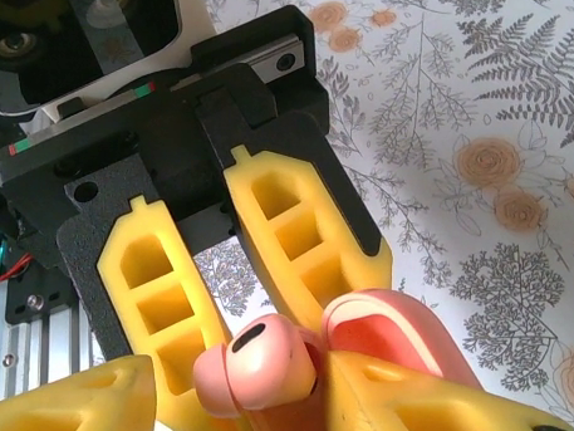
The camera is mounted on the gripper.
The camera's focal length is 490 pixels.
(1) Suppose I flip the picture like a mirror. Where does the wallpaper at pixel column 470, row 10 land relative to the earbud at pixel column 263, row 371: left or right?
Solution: left
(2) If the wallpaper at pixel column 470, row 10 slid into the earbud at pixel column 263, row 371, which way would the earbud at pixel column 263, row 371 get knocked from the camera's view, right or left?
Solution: left
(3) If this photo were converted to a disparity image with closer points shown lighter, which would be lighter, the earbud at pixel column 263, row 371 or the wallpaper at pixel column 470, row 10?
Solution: the earbud
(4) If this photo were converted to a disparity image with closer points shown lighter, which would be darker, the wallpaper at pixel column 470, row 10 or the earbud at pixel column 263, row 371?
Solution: the wallpaper
